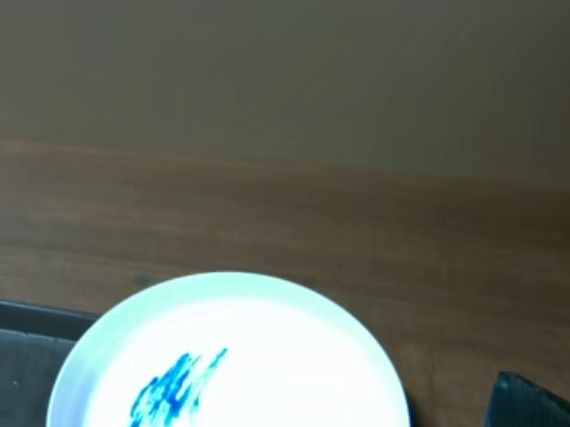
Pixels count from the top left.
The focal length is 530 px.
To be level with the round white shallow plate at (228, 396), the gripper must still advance 0.155 m.
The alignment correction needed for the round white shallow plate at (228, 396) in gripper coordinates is 0.003 m to the left and 0.154 m down.
